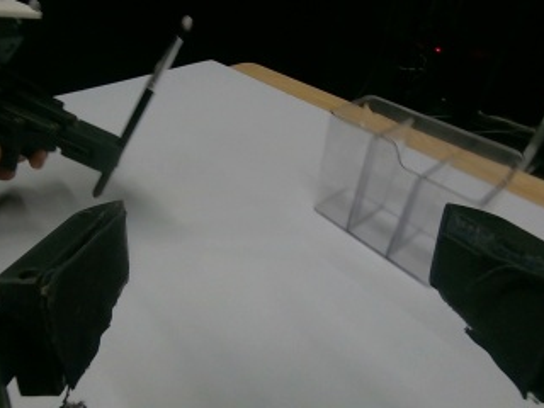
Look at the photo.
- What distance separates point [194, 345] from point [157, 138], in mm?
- Roughly 285 millimetres in a straight line.
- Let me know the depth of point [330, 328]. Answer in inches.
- 10.3 inches, roughly.
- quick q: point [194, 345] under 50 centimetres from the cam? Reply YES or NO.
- YES.
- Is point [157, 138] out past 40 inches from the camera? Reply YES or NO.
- NO.
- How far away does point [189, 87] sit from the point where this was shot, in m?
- Depth: 0.576 metres.
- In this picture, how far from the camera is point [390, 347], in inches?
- 10.0 inches.
